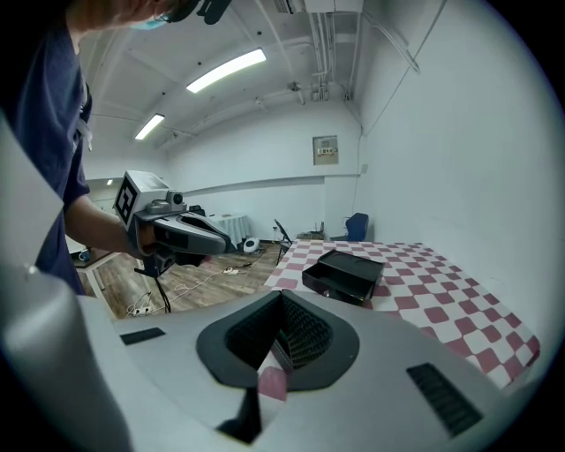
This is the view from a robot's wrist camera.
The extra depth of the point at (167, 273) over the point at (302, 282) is 1.3 metres.
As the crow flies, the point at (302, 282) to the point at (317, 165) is 2.4 metres.
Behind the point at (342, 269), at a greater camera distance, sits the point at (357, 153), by 1.6 metres.
